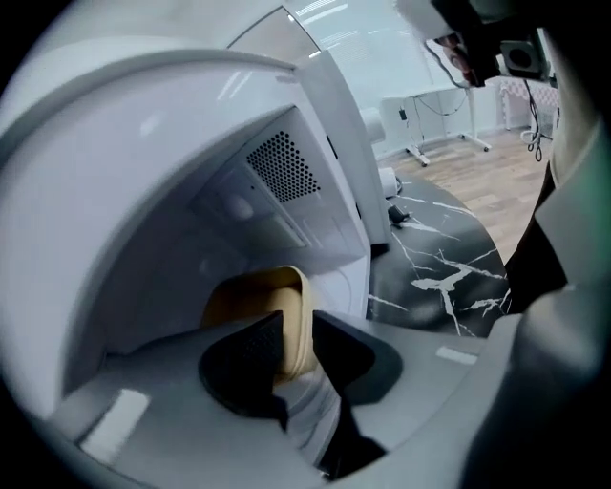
Input: What depth would a depth sensor at the camera report for point (238, 185)? Report lengths in cm. Roughly is fine. Say it as you would aloud.
Output: Fifteen centimetres.
Input: Is the camera closer to point (270, 177) than to point (253, 137)? Return a boolean.
Output: False
Input: camera to point (262, 218) longer than camera to point (297, 111)? Return a boolean.
Output: True
Input: Tell me the distance from the viewpoint to point (335, 214). Report lengths in cm. Roughly is fine. Say it as you would aloud.
Output: Fourteen centimetres.
Input: I want to know how far point (373, 172) is from the camera. Report lengths in cm. Roughly is fine. Say it as you would aloud.
Output: Thirteen centimetres.
